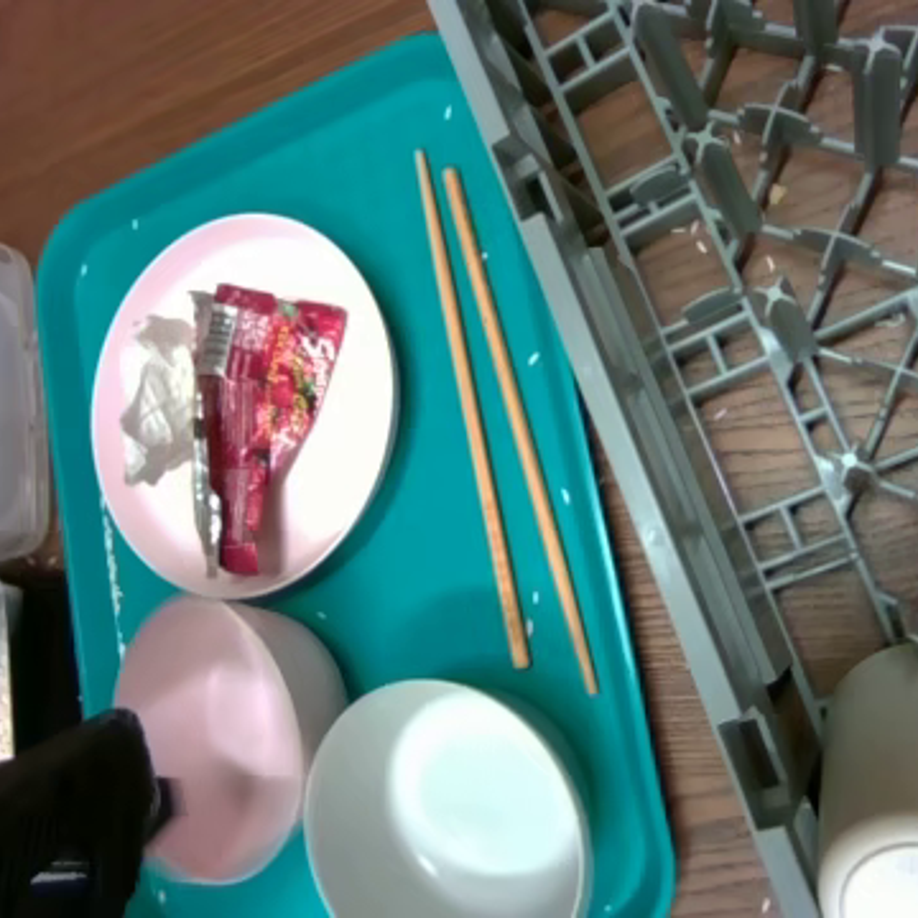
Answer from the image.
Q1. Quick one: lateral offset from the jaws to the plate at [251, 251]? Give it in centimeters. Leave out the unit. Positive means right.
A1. -14.9

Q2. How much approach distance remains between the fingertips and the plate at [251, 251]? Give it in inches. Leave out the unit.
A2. 13.8

